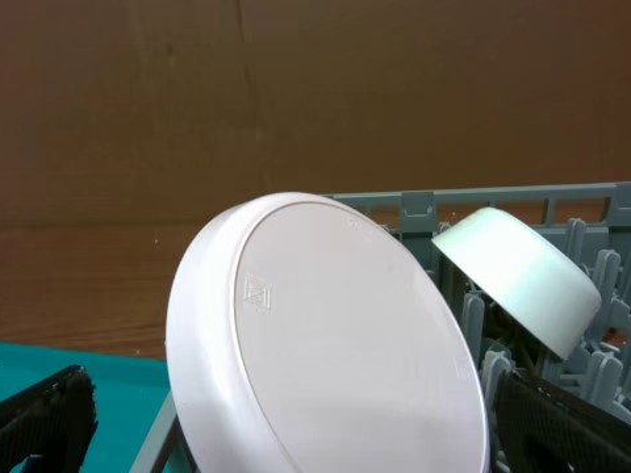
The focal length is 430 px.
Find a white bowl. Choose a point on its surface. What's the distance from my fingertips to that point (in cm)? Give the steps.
Where the fingertips would meet: at (293, 391), depth ≈ 9.5 cm
White bowl: at (539, 287), depth ≈ 25.4 cm
Forward = object depth − fingertip depth = 25.4 − 9.5 = 15.9 cm
Right of the fingertips ≈ 14.7 cm
Down from the fingertips ≈ -0.3 cm
Distance = √(forward² + right² + down²) = √(15.9² + 14.7² + (-0.3)²) = 21.7 cm
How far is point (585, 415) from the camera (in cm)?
6.9
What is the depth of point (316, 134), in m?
0.589
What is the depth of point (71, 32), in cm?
56.8
